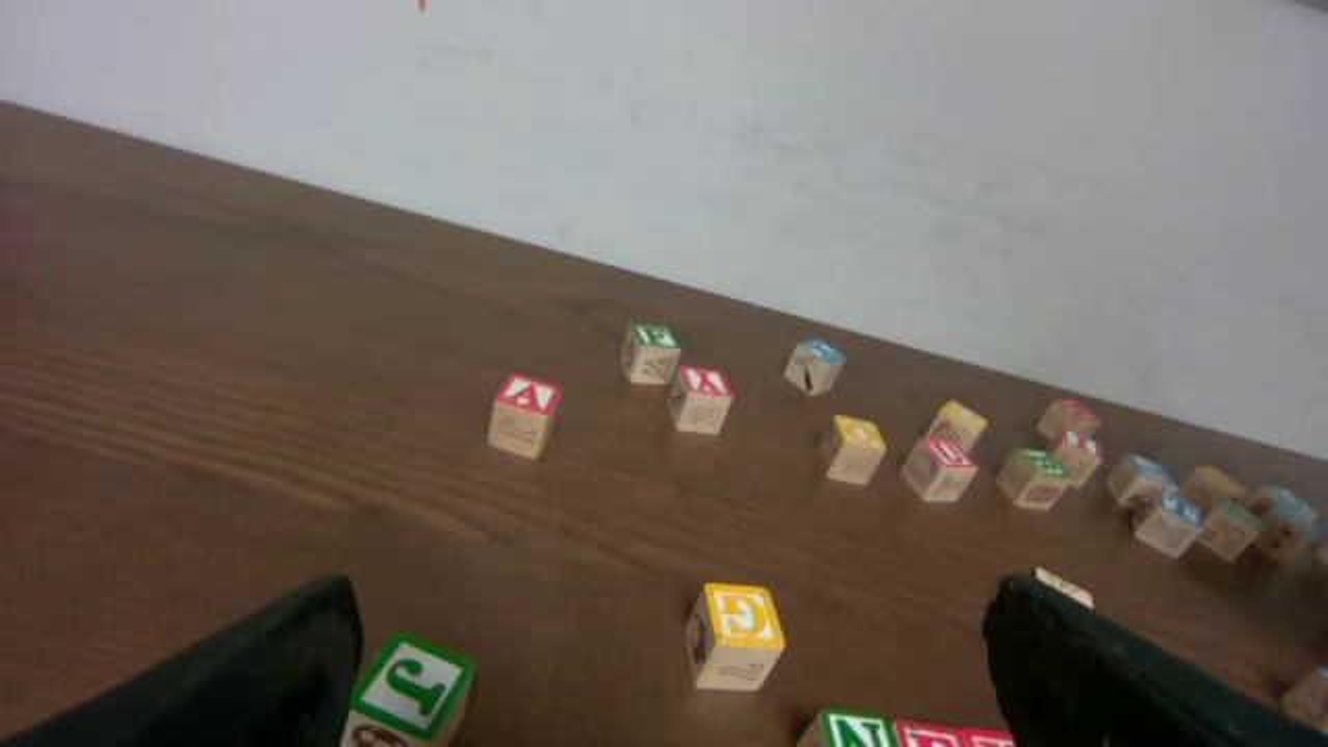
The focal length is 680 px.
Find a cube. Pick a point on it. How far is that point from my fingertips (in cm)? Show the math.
Where the fingertips would meet: at (661, 613), depth ~ 9.5 cm
Cube: at (735, 633), depth ~ 27.1 cm
Forward = object depth - fingertip depth = 27.1 - 9.5 = 17.6 cm
Right of the fingertips ~ 2.8 cm
Down from the fingertips ~ 7.1 cm
Straight-line distance = sqrt(forward**2 + right**2 + down**2) = sqrt(17.6**2 + 2.8**2 + 7.1**2) = 19.2 cm
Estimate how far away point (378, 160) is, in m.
0.575
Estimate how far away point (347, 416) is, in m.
0.357
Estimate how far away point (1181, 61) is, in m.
0.532
